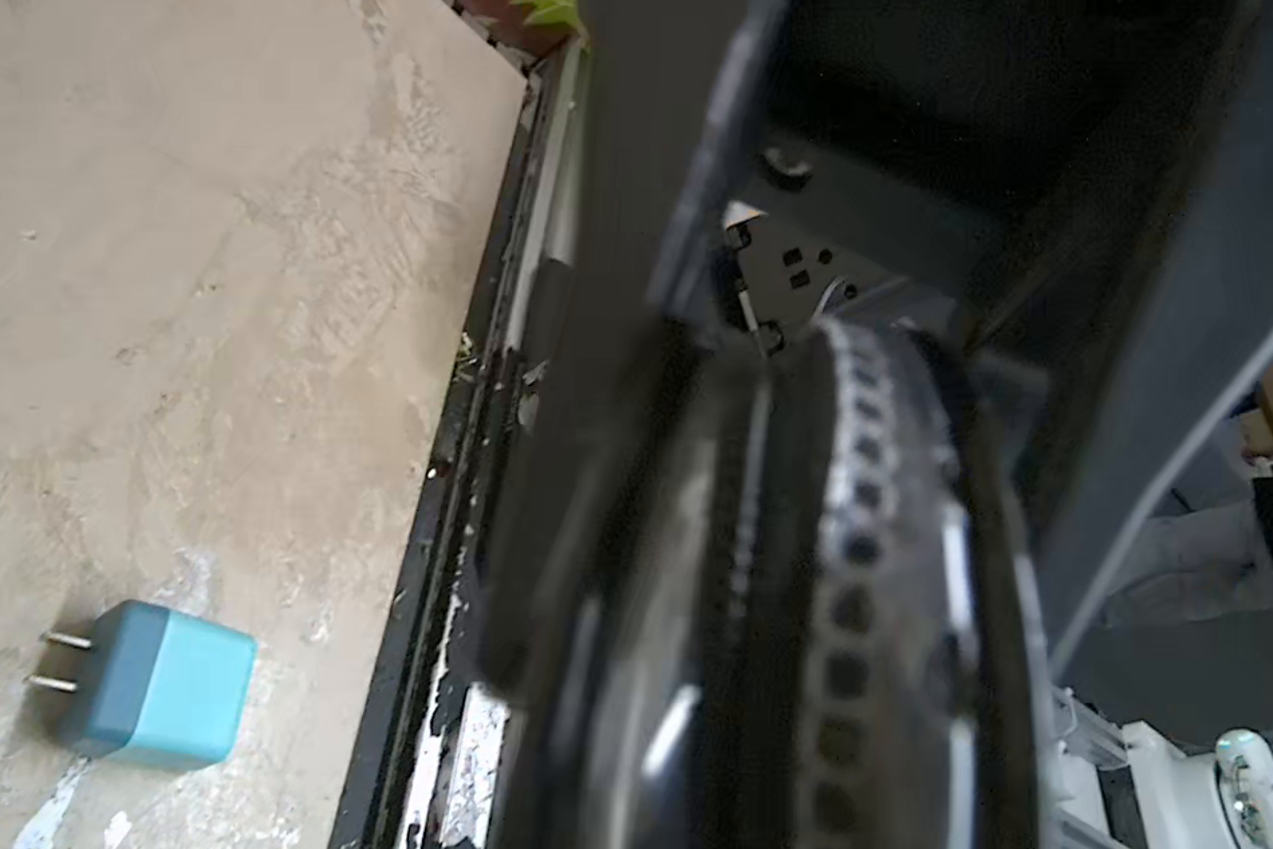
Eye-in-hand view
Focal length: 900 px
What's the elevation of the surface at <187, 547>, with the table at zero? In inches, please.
~0.0 inches.

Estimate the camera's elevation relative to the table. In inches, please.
~13.6 inches.

